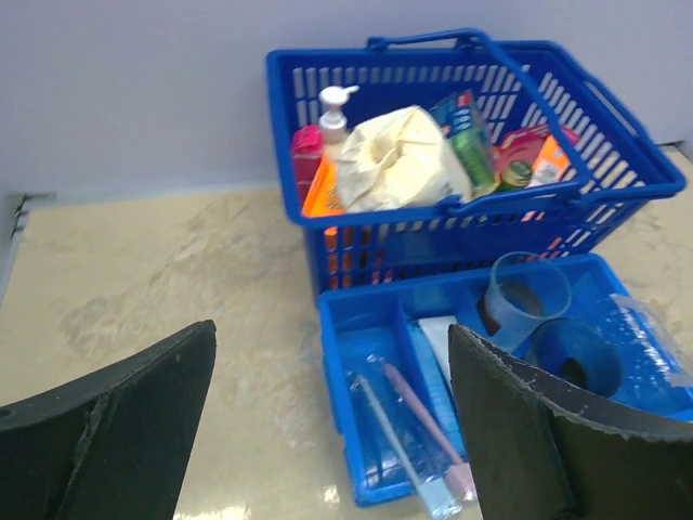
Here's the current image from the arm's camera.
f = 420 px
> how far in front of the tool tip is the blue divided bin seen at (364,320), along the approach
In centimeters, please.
approx. 19 cm
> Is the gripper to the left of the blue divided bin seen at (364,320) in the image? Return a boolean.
true
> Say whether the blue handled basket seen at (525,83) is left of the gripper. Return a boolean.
false
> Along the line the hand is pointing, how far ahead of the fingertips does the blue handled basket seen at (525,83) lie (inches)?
approx. 14 in
